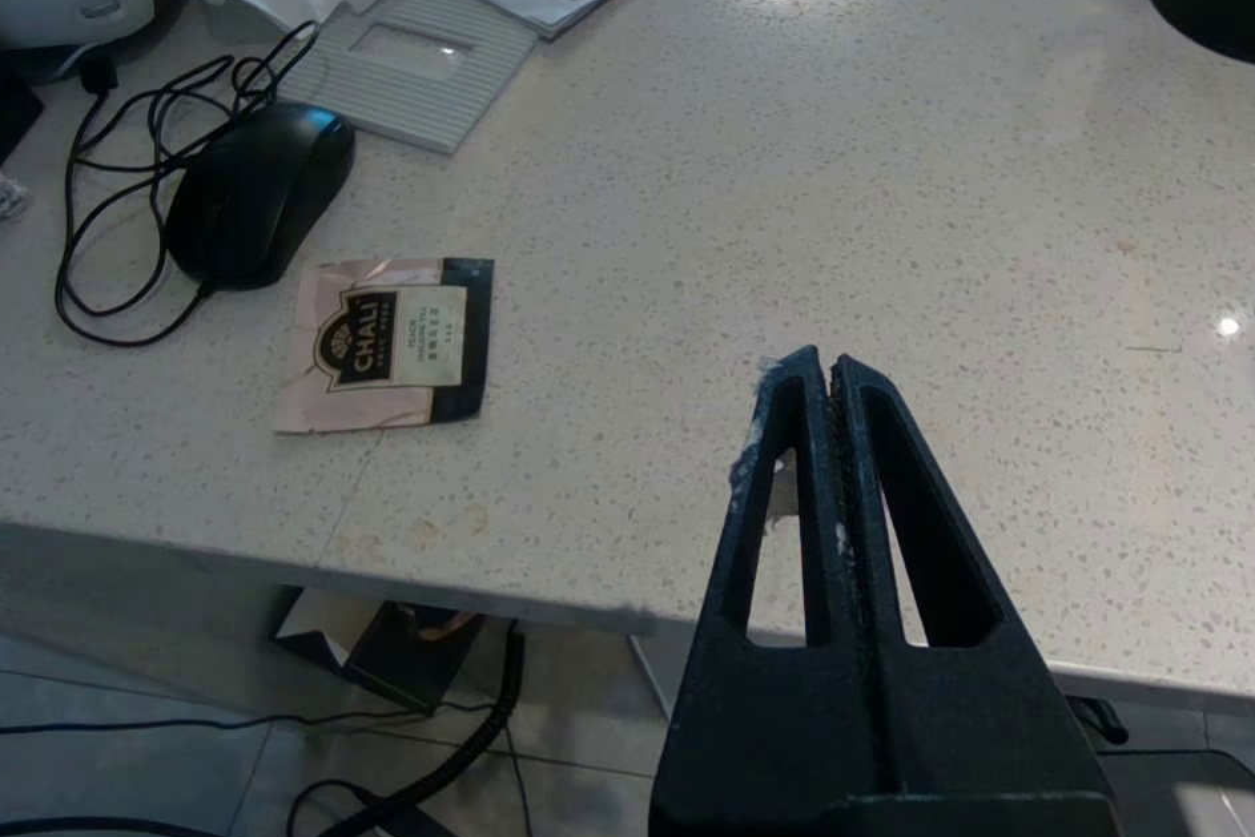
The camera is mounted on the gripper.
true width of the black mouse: 6.3 cm
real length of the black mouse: 10.4 cm
